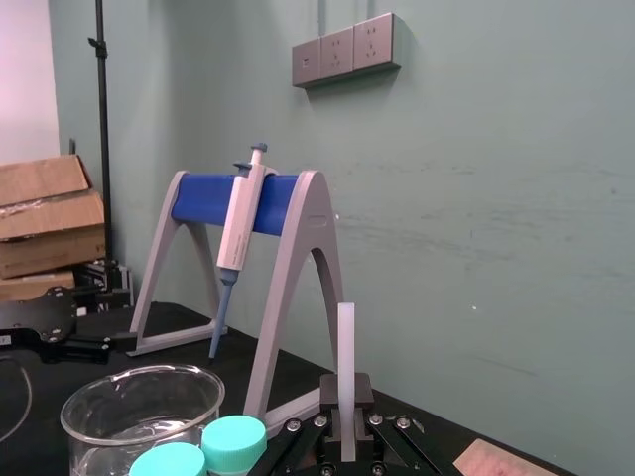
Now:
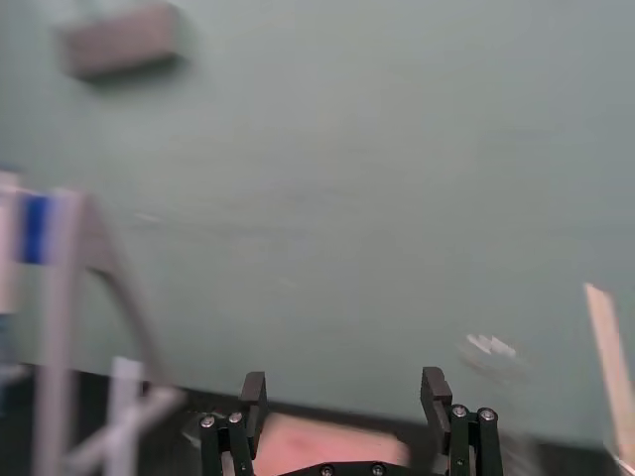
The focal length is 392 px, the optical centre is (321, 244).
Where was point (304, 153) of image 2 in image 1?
[515, 165]
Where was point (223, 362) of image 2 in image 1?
[383, 371]
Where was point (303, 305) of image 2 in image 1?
[483, 331]
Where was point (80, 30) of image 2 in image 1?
[311, 45]
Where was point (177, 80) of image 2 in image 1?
[388, 88]
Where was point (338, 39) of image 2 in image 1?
[582, 39]
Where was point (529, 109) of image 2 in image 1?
out of view
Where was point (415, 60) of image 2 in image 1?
out of view
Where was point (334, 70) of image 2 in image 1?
[570, 76]
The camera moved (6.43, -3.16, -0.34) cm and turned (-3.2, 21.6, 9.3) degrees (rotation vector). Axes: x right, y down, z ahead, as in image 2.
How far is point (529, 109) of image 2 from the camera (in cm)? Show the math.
Same point in image 1: out of view, so can't triangulate
Depth ≈ 53.9 cm
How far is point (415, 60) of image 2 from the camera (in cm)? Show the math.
Same point in image 1: out of view, so can't triangulate
Depth ≈ 57.4 cm
